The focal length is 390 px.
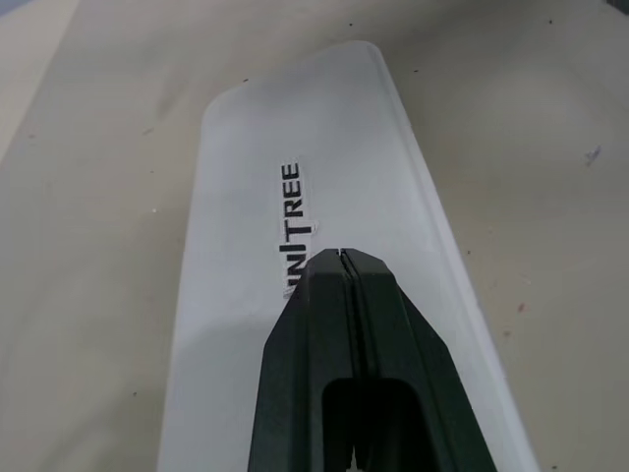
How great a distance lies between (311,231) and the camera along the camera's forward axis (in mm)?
118

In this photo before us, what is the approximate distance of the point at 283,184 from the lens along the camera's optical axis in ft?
0.433

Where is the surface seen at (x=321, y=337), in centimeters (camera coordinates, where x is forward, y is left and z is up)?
(6.1, -0.1, -1.6)

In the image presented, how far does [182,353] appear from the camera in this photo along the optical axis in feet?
0.371

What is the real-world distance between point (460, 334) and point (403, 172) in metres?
0.051

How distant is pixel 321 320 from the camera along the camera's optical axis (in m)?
0.063

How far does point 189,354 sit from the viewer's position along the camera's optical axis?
0.112 m

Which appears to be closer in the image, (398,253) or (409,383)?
(409,383)

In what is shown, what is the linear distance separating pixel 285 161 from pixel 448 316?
3.03 inches

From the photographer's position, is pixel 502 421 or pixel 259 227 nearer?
pixel 502 421

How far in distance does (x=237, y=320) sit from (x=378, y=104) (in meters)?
0.087

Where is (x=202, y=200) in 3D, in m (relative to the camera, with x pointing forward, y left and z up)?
(0.142, 0.041, 0.014)

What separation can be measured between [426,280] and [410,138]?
5.3cm

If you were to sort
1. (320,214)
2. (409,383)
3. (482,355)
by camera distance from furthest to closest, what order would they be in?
(320,214) → (482,355) → (409,383)

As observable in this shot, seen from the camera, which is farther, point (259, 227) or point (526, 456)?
point (259, 227)

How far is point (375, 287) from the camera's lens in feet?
0.234

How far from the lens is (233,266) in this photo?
0.122 meters

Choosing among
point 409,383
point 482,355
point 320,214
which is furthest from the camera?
point 320,214

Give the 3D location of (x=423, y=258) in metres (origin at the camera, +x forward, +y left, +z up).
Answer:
(0.100, -0.028, -0.005)

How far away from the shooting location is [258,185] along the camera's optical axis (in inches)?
5.35

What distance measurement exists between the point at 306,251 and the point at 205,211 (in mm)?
46

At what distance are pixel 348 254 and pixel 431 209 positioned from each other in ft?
0.124

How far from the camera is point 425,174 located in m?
0.117
